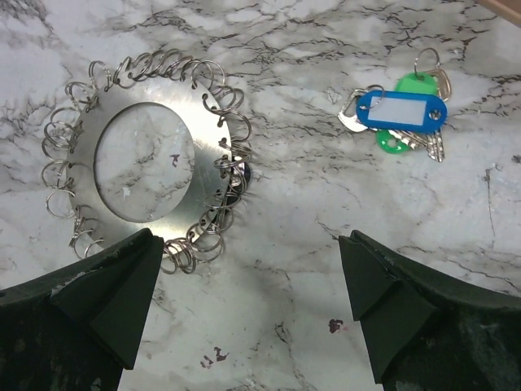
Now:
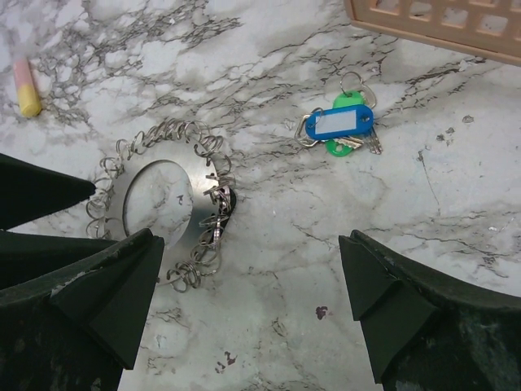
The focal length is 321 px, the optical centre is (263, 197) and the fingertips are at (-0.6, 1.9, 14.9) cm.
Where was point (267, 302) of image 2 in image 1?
[273, 303]
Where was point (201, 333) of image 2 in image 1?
[187, 322]
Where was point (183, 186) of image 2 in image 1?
[180, 143]
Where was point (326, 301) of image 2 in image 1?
[342, 315]
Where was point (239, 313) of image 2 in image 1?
[237, 308]
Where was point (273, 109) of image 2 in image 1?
[315, 70]
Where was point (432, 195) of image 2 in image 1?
[490, 223]
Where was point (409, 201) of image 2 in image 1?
[461, 225]
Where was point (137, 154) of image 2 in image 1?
[119, 86]
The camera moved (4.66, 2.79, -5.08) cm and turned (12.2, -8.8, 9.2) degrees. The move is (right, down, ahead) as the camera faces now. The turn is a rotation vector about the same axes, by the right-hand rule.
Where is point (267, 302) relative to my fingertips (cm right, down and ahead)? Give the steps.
Same point in image 1: (273, 303)
Lens distortion: small
With the camera's turn undone = (273, 303) rotated by (-12.2, 8.8, -9.2) degrees = (352, 381)
Disparity in x = 352 - 267 = 85 px
Pixels from centre = 352 - 263 = 89 px
Depth = (focal length * move right - pixels from centre * move ahead) / disparity = (321 * 4.66 - 89 * (-5.08)) / 85 = (1495.86 - (-452.12)) / 85 = 1947.98 / 85 = 22.9 cm
Right of the camera = (x - centre x) * depth / focal length = (267 - 263) * 22.9 / 321 = 0.3 cm
Down from the camera = (y - centre y) * depth / focal length = (302 - 197) * 22.9 / 321 = 7.5 cm
Offset = (right, down, depth) - fingertips = (0.3, 7.5, 22.9) - (-0.6, 1.9, 14.9) = (0.9, 5.6, 8.0) cm
Between the fingers? no
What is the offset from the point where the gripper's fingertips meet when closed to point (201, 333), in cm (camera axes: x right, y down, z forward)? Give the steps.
Same point in image 1: (187, 322)
Lens distortion: small
With the camera's turn undone = (187, 322) rotated by (-12.2, 8.8, -9.2) degrees = (260, 413)
Disparity in y = 413 - 333 = 80 px
Pixels from centre = 413 - 197 = 216 px
Depth = (focal length * move down - pixels from centre * move ahead) / disparity = (321 * 2.79 - 216 * (-5.08)) / 80 = (895.59 - (-1097.28)) / 80 = 1992.87 / 80 = 24.9 cm
Right of the camera = (x - centre x) * depth / focal length = (201 - 263) * 24.9 / 321 = -4.8 cm
Down from the camera = (y - centre y) * depth / focal length = (333 - 197) * 24.9 / 321 = 10.5 cm
Offset = (right, down, depth) - fingertips = (-4.8, 10.5, 24.9) - (-0.6, 1.9, 14.9) = (-4.2, 8.6, 10.0) cm
Between the fingers? no
